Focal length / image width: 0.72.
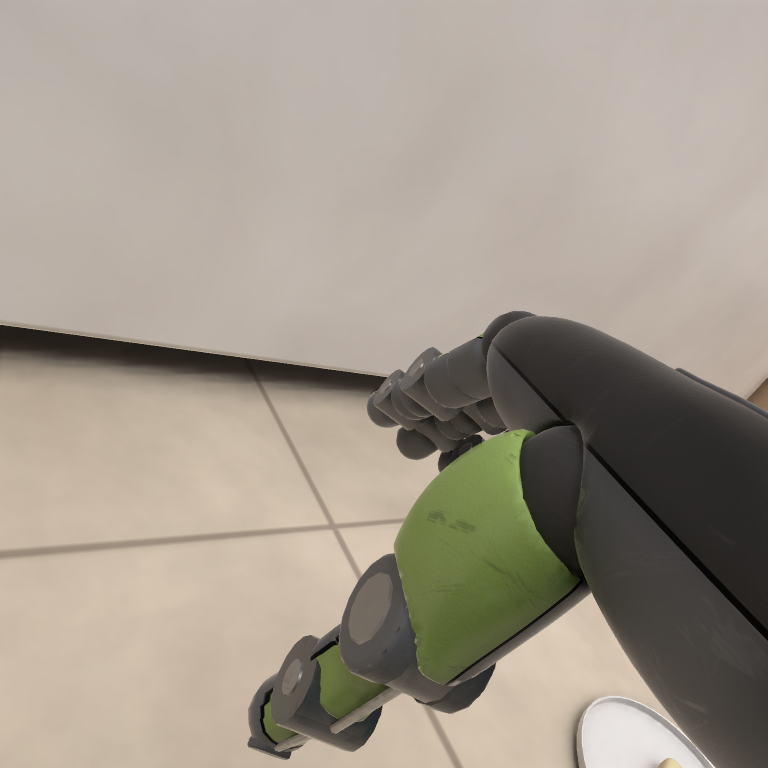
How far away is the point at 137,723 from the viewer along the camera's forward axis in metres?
0.32

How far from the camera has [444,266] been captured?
658 mm

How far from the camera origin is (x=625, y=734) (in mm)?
478

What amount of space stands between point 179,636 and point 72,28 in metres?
0.41

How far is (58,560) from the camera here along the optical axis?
1.216 feet

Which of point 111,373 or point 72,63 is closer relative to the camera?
point 72,63

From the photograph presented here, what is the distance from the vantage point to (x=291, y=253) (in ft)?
1.81

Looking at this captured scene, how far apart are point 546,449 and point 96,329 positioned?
50.8 centimetres

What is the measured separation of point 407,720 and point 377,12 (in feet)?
1.77

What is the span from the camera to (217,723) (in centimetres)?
33.5

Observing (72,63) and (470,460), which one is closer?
(470,460)

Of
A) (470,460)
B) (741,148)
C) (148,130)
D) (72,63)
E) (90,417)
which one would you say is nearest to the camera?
(470,460)

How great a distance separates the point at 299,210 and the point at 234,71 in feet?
0.42

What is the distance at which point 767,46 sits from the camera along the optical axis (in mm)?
683

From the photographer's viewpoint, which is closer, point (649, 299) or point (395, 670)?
point (395, 670)

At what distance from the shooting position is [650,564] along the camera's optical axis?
2.58 inches

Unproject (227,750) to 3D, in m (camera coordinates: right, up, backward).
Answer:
(-0.091, -0.213, -0.326)

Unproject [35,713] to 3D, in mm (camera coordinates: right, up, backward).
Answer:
(-185, -175, -297)

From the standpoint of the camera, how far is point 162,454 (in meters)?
0.49

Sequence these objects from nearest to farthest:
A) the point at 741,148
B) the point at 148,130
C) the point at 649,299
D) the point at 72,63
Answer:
1. the point at 72,63
2. the point at 148,130
3. the point at 741,148
4. the point at 649,299

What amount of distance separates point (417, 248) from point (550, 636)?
0.42 meters

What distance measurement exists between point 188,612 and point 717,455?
0.39m

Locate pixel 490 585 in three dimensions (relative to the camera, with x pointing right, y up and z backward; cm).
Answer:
(1.7, -3.1, -8.7)
